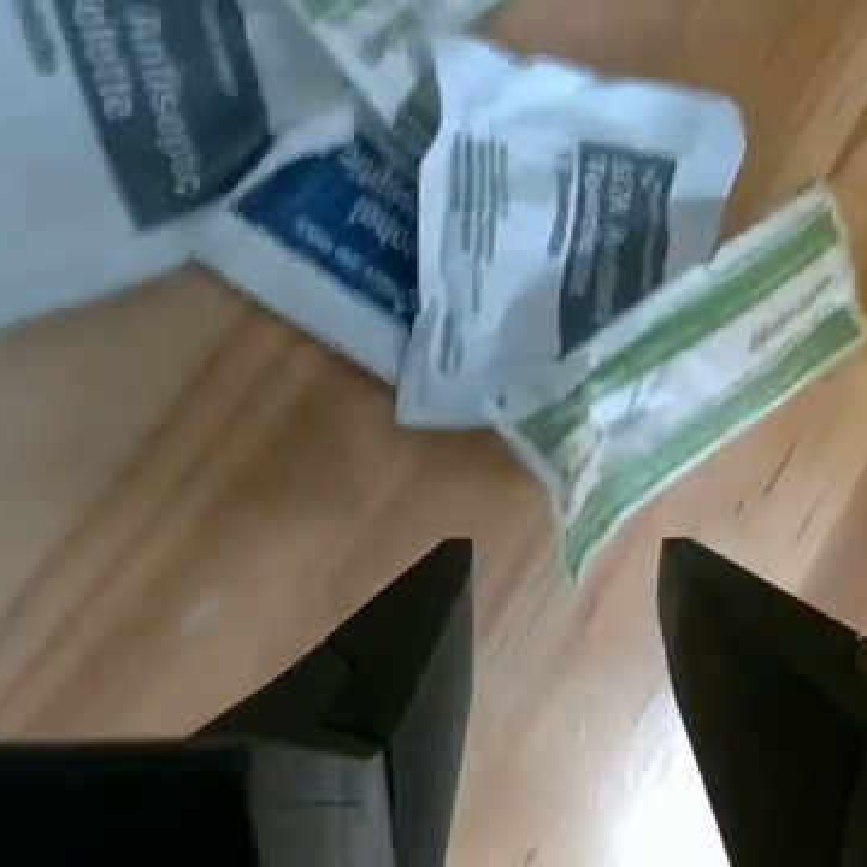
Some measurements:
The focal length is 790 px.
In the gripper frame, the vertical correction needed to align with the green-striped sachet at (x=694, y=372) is 0.021m up.
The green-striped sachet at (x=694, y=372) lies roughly 0.039m from the fingertips.
